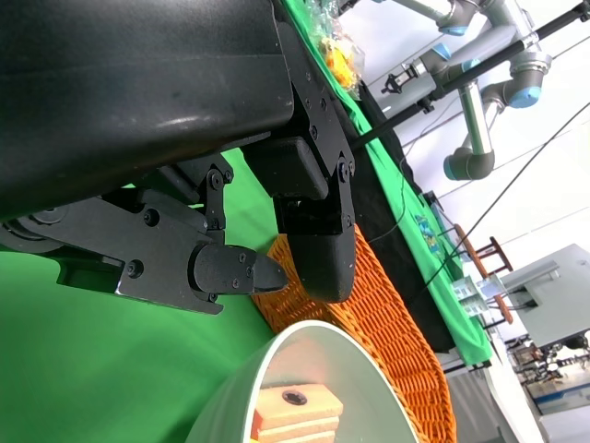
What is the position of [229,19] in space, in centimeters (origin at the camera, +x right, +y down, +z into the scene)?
(-1.6, -4.4, 7.8)

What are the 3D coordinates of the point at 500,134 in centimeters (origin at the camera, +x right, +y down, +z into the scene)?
(98.8, -43.9, 178.2)

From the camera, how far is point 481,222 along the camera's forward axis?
1876mm

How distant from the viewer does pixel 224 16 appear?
77 millimetres

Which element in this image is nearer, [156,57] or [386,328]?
[156,57]

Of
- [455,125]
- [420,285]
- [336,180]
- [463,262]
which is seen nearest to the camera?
[336,180]

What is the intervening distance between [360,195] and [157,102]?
0.899m

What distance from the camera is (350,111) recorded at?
93.5 cm

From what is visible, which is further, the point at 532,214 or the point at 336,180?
the point at 532,214

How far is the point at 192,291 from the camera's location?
11.4 centimetres

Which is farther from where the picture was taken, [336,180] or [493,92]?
[493,92]

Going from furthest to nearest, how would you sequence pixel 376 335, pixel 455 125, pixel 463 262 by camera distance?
1. pixel 455 125
2. pixel 463 262
3. pixel 376 335

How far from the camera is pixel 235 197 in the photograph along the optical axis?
421 millimetres

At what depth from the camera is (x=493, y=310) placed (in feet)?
3.769

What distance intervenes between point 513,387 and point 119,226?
1.618 meters

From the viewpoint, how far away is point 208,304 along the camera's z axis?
0.398 ft

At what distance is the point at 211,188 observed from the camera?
0.473 feet

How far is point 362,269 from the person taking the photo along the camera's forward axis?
46.7 cm

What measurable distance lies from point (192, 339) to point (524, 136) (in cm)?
197.0

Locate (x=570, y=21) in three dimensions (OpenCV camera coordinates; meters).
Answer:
(0.576, -0.431, 0.766)

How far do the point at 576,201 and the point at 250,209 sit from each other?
1930 millimetres

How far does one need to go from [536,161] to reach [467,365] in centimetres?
126.1
